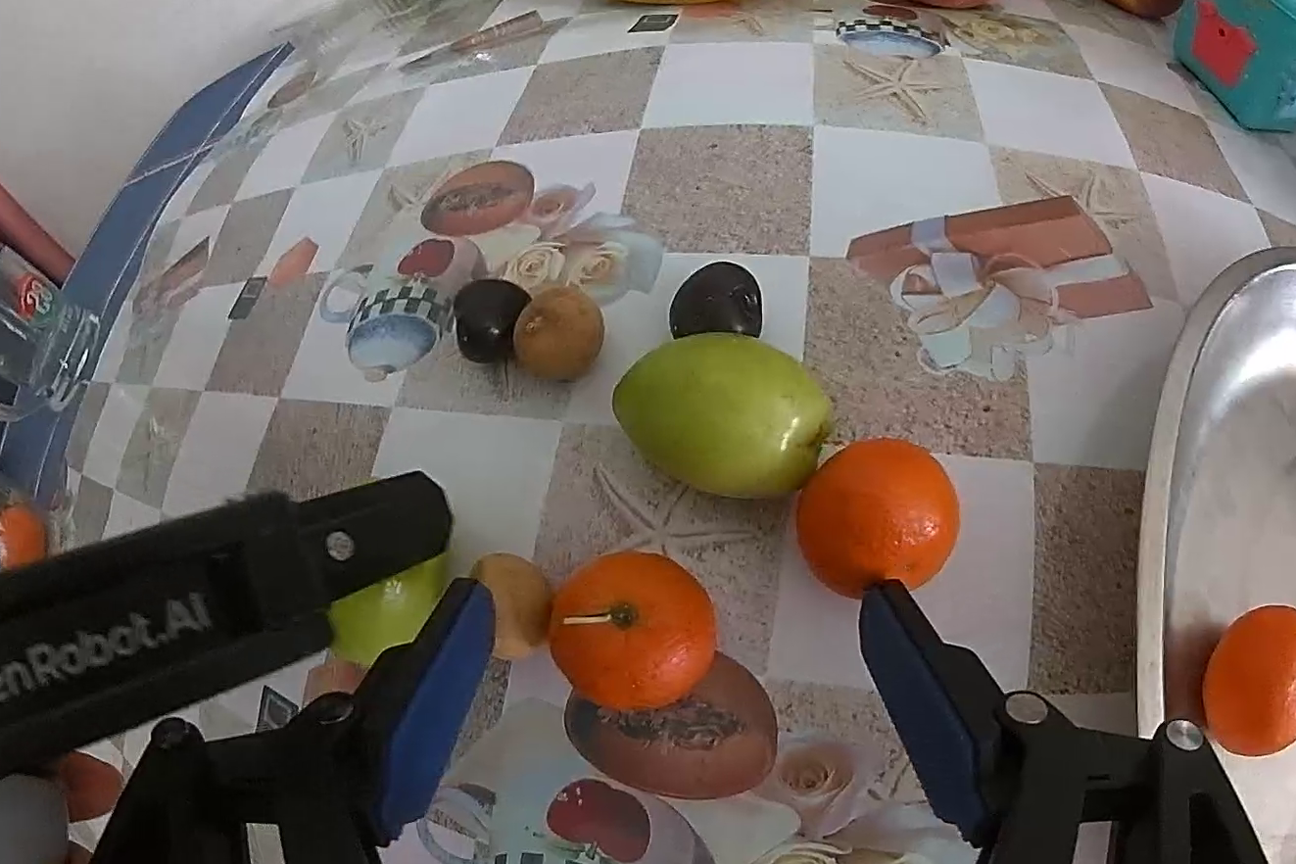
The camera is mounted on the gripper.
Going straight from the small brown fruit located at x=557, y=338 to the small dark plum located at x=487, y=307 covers 29 mm.
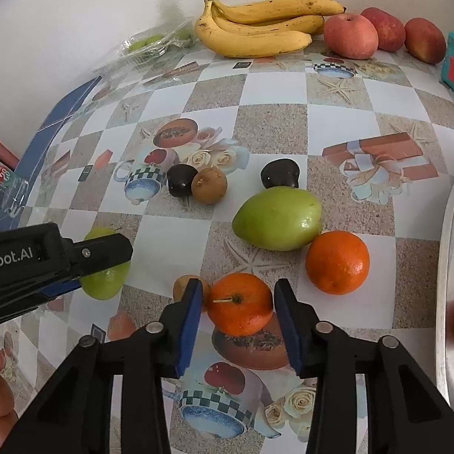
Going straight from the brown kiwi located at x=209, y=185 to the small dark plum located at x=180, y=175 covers 29 mm.
